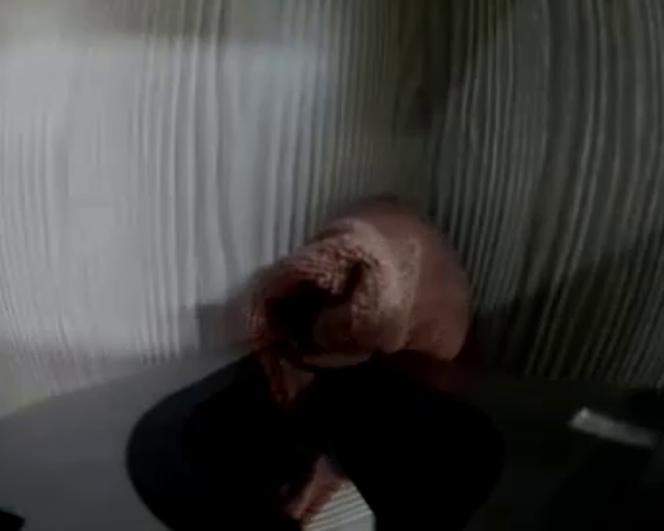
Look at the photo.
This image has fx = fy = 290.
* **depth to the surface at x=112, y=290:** 8 centimetres
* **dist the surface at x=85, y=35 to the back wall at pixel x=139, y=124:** 3 centimetres
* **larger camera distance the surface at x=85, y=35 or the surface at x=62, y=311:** the surface at x=62, y=311
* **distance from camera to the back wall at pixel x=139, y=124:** 7 centimetres
